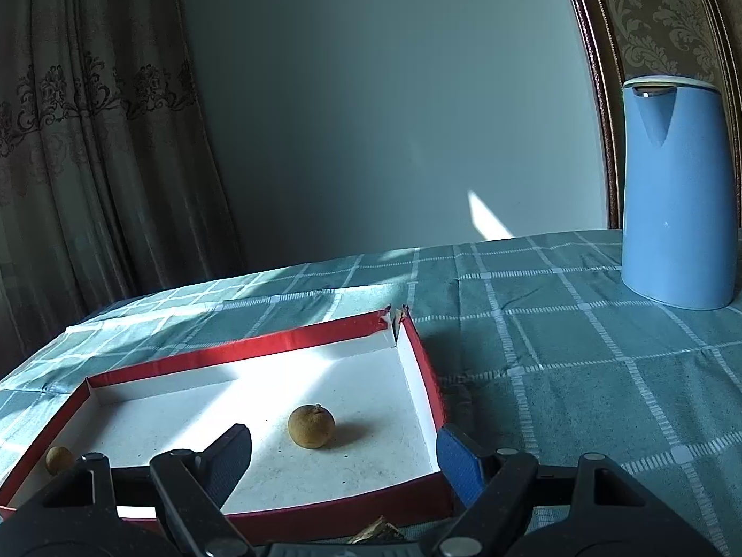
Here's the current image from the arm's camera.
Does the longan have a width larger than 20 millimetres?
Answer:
yes
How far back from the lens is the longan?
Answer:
243 millimetres
